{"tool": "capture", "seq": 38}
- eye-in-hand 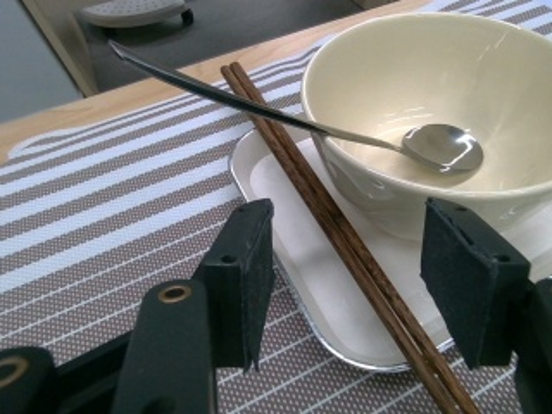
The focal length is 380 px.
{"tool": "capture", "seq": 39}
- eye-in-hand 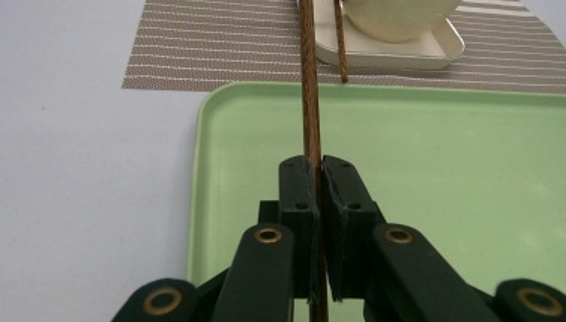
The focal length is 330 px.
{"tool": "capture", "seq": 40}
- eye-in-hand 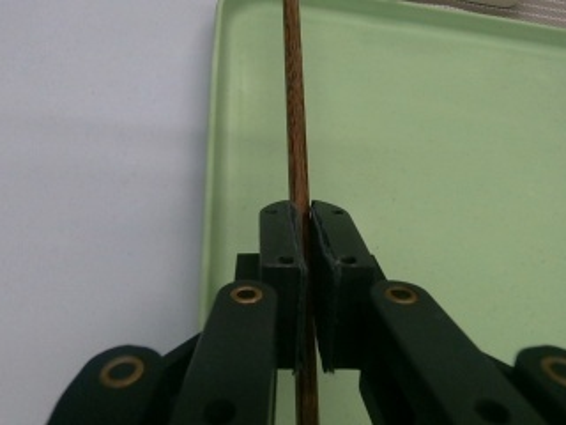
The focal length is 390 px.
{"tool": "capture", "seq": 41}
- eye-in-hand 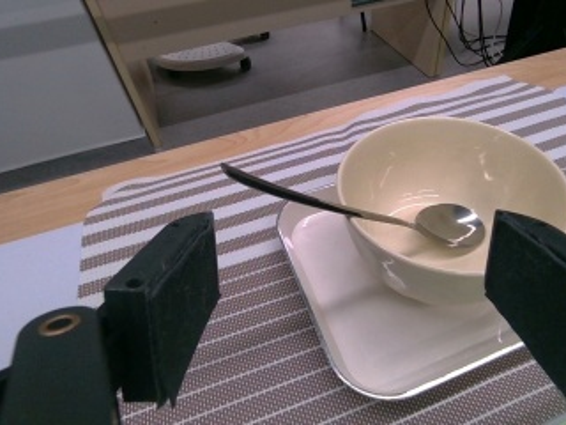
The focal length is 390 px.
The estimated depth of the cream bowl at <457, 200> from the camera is 9.9 inches.
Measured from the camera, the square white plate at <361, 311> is 8.9 inches away.
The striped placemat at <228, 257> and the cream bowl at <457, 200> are 6.3 inches apart.
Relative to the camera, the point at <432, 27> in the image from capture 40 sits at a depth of 9.6 inches.
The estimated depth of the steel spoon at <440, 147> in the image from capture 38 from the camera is 7.6 inches.
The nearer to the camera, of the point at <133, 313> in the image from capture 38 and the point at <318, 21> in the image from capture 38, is the point at <133, 313> in the image from capture 38.
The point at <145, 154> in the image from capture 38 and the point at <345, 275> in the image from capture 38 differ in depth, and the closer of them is the point at <345, 275> in the image from capture 38.
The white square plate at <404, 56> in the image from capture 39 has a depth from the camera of 10.8 inches.
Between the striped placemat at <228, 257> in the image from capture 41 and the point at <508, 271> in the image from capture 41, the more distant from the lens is the striped placemat at <228, 257> in the image from capture 41.
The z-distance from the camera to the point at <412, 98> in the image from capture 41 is 15.5 inches.
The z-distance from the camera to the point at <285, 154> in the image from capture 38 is 7.6 inches.
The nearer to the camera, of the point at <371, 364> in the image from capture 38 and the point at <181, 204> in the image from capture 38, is the point at <371, 364> in the image from capture 38.
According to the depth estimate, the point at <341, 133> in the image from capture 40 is 7.2 inches from the camera.
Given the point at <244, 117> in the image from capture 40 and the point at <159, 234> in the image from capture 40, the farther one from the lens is the point at <244, 117> in the image from capture 40.
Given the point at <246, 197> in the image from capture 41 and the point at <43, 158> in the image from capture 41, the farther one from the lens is the point at <43, 158> in the image from capture 41.
